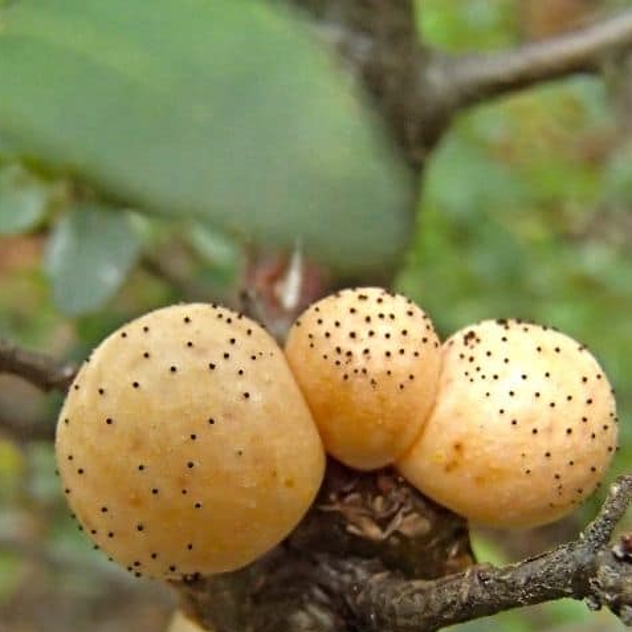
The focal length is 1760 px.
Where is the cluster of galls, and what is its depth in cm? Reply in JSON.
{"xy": [274, 415], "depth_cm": 12.4}
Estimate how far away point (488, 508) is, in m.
0.131
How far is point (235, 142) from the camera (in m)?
0.082
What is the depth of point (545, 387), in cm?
13.0
